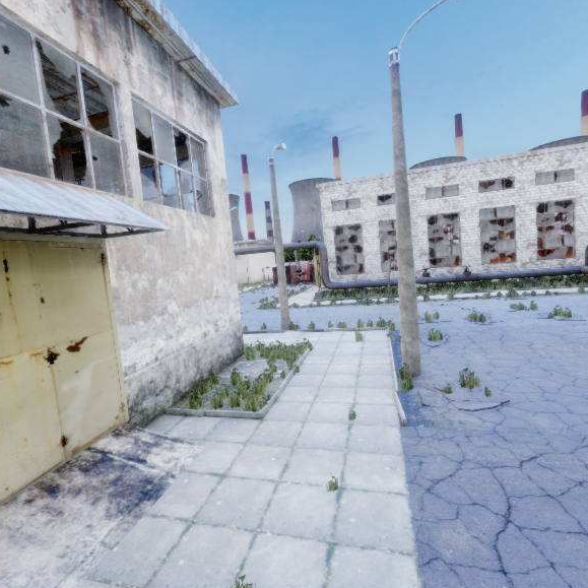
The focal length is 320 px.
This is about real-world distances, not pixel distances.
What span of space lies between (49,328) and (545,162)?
121 feet

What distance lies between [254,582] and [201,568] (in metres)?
0.70

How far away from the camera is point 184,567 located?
155 inches

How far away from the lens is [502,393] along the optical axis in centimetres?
791

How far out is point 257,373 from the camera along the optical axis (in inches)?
423

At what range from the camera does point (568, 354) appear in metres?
10.2

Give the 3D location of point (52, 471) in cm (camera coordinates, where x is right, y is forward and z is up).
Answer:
(-407, 540, -299)

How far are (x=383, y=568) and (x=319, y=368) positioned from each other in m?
7.08

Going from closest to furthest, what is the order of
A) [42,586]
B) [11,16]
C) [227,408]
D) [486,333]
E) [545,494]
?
1. [42,586]
2. [545,494]
3. [11,16]
4. [227,408]
5. [486,333]

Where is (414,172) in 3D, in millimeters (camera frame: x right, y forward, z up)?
(11464, 31098, 11620)

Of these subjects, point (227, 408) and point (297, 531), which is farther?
point (227, 408)

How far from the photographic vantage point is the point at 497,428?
644 cm

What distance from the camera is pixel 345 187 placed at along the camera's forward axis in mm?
33048

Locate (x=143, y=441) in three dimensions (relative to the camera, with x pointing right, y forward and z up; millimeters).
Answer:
(-3023, 6481, -2951)

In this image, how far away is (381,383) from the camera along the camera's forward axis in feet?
29.9

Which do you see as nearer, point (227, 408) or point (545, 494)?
point (545, 494)

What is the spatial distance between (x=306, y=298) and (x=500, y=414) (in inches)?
977

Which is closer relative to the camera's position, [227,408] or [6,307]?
[6,307]

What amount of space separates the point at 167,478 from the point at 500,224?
2076 inches

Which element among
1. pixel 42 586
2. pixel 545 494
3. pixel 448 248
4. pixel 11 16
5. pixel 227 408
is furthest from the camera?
pixel 448 248

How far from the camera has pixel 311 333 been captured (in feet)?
52.6

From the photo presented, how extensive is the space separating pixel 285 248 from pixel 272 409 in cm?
2385

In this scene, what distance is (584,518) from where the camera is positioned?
167 inches
